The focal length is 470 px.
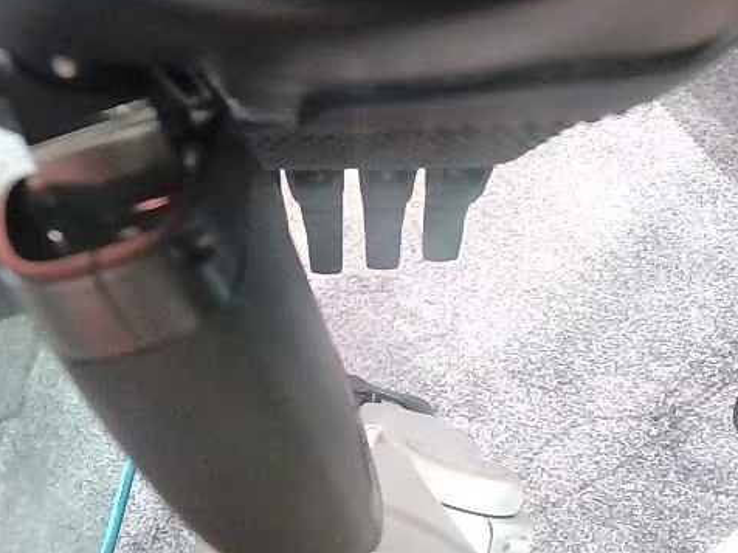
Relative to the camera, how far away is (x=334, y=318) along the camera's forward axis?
0.610 metres

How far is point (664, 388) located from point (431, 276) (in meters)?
0.315

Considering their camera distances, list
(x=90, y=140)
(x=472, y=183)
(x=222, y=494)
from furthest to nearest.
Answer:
(x=472, y=183) → (x=222, y=494) → (x=90, y=140)

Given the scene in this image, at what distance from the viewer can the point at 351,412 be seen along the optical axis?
0.299ft

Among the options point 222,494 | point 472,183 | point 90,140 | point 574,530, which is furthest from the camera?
point 574,530

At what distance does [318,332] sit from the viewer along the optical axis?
0.081 metres

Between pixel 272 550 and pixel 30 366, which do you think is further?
pixel 30 366

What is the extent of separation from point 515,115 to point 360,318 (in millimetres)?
553

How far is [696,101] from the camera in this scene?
65.3 cm

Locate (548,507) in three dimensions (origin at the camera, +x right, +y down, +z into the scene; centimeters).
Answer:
(21.8, 28.2, 57.3)

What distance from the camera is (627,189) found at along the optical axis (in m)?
0.633

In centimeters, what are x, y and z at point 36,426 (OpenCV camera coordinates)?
(-43.4, 19.6, 57.9)

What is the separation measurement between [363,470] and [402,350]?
51.0 centimetres

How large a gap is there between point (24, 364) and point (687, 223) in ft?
2.896

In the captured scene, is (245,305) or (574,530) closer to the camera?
(245,305)

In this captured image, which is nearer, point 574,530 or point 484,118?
point 484,118

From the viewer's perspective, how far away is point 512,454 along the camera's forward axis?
0.584 meters

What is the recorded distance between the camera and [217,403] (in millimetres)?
67

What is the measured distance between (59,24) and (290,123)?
0.087ft

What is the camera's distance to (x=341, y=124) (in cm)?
6.2

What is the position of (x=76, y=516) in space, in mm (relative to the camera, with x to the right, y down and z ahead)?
(-372, 305, 562)

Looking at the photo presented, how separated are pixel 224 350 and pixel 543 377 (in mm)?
596

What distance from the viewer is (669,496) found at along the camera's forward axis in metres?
0.573
